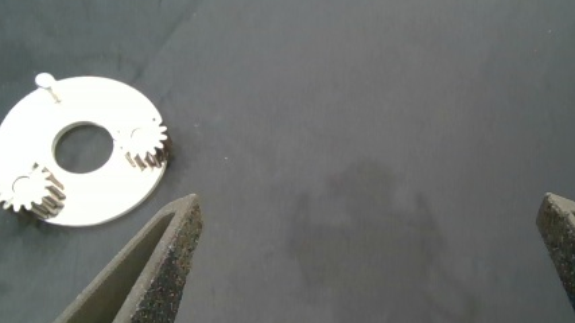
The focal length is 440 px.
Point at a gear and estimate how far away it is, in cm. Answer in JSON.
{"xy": [31, 191], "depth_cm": 32.8}
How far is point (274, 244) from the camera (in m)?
0.38
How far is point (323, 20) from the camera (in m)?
0.45
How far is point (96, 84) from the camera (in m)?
0.39
